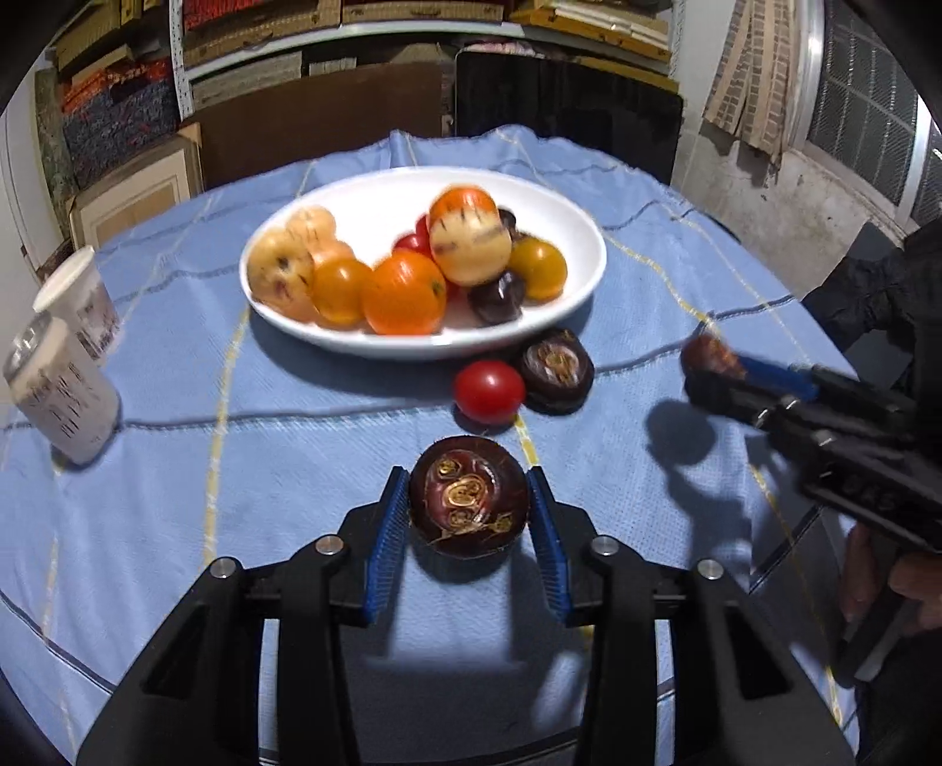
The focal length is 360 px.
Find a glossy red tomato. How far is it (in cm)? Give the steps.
Position in the image: (488, 386)
Endpoints: (454, 392), (525, 392)
Apparent size = 525 - 454 = 71 px
True size ~ 3.2 cm
Depth = focal length * true size / apparent size = 360 * 3.2 / 71 = 16.2 cm
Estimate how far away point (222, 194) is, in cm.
38.5
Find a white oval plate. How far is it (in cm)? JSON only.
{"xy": [374, 208], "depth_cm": 29.5}
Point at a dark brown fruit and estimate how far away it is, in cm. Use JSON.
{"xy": [469, 495], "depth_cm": 10.5}
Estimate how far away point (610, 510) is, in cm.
14.8
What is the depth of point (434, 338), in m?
0.155
